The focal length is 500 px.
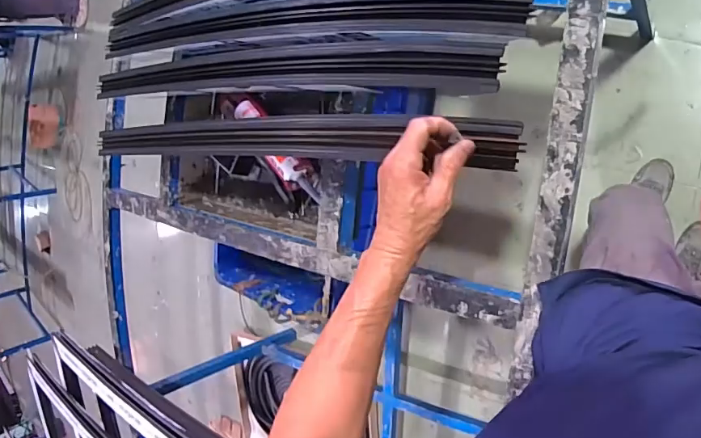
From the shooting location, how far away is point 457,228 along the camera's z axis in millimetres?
1545

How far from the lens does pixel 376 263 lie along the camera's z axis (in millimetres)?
467

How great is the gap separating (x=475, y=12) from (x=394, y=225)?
260 millimetres

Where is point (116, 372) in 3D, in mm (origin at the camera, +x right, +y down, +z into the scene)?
(-703, 394, 1273)

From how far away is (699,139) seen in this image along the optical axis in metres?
1.068

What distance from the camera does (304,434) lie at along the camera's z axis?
0.399 meters

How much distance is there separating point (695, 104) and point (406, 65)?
96.6 cm

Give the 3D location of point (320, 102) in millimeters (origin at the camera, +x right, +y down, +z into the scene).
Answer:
(-59, -197, 844)

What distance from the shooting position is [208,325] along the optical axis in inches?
92.29

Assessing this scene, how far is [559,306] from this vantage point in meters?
0.507

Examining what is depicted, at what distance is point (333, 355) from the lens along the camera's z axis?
1.421 feet

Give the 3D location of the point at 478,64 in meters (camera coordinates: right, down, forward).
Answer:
(0.129, -0.169, 0.508)

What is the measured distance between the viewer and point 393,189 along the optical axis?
1.488 feet

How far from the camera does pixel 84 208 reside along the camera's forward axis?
3.196 metres
